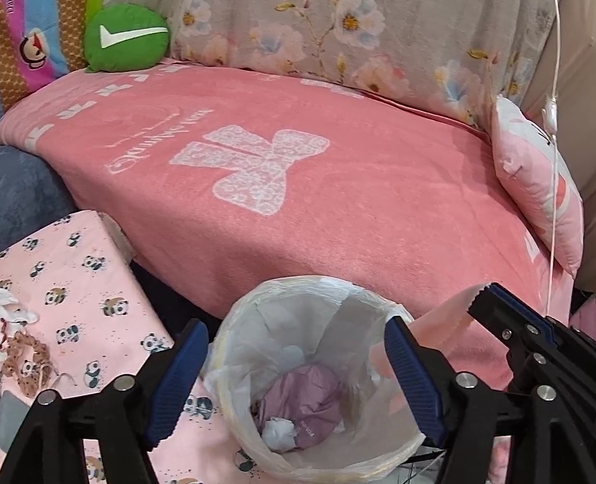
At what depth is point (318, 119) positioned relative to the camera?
2.102 feet

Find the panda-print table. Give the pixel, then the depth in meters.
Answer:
(106, 265), 0.348 meters

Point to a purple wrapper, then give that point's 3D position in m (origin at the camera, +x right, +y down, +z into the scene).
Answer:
(307,394), at (0.016, 0.242, 0.432)

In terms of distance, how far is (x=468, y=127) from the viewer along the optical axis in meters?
0.756

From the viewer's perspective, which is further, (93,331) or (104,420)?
(93,331)

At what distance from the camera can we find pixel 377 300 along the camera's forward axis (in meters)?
0.358

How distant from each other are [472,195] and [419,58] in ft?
1.482

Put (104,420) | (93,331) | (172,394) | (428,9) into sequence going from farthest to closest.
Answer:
(428,9)
(93,331)
(172,394)
(104,420)

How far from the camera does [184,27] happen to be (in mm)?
815

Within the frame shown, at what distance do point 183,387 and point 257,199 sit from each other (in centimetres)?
34.2

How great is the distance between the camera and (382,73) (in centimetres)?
75.6

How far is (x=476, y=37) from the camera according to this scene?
0.560 metres

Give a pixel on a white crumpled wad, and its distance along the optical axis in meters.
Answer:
[278, 433], 0.391 meters

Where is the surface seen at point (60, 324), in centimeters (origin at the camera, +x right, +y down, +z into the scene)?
(-29.4, 10.2, 27.2)

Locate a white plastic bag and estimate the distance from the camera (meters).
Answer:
(242, 314), 0.315 meters

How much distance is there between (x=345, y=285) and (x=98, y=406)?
322 mm

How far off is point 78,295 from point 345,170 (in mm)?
462

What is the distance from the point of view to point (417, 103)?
0.778 m

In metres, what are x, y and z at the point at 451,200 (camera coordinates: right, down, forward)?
(0.281, -0.076, 0.494)

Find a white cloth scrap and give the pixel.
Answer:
(1, 314)

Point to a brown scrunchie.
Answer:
(28, 357)

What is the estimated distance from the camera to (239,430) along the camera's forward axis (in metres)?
0.229
